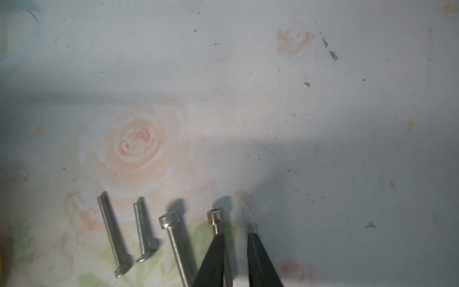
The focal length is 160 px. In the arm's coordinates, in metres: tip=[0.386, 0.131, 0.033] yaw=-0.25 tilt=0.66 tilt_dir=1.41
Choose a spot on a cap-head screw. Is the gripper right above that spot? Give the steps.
Cap-head screw: pixel (215, 221)
Where the gripper would land: (234, 230)
Offset right in the picture ≈ -0.013 m
Offset up in the picture ≈ 0.007 m
Picture right, in the arm's axes = (cos(yaw), sin(yaw)) = (cos(-0.25), sin(-0.25)) = (0.969, -0.247)
Picture up, in the arm's axes = (-sin(yaw), cos(yaw)) = (0.247, 0.969)
Move = offset right × picture right + offset up × picture up = -0.013 × (0.969, -0.247) + 0.007 × (0.247, 0.969) = (-0.011, 0.010) m
Target = tip + move = (0.386, 0.131) + (-0.011, 0.010) = (0.375, 0.141) m
Distance to move = √((-0.011)² + 0.010²) = 0.015 m
Lined up (within 0.02 m)? 0.015 < 0.02, so yes
